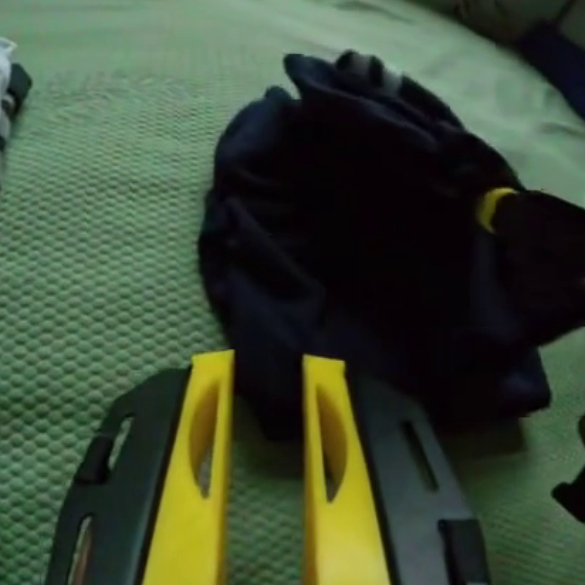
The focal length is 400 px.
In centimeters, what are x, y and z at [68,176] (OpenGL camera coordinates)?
(-12.4, 7.1, -20.5)

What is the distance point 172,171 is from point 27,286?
0.363 ft

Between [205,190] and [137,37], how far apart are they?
228 millimetres

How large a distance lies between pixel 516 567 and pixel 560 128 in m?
0.863

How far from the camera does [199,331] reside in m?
0.185

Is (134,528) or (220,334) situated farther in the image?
(220,334)

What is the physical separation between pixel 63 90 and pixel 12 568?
0.304 m

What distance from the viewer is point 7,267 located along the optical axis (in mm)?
165

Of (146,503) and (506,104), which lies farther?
(506,104)

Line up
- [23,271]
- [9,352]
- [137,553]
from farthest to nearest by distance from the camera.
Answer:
[23,271] → [9,352] → [137,553]

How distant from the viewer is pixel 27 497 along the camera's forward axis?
122mm

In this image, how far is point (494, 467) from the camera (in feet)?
0.680

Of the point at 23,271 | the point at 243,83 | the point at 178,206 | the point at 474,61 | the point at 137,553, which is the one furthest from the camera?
the point at 474,61

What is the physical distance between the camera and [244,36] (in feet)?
1.284

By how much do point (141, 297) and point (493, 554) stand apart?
238 millimetres

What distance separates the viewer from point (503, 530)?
0.186 m

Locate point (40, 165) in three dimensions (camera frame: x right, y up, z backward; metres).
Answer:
(-0.143, 0.081, -0.203)

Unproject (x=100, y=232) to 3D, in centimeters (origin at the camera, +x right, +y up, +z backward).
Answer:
(-9.8, 3.5, -19.4)

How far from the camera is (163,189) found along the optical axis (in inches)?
8.80

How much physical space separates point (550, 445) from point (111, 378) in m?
0.283

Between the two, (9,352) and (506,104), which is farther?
(506,104)

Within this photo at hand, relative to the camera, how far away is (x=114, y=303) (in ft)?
0.579

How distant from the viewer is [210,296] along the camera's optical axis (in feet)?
0.640
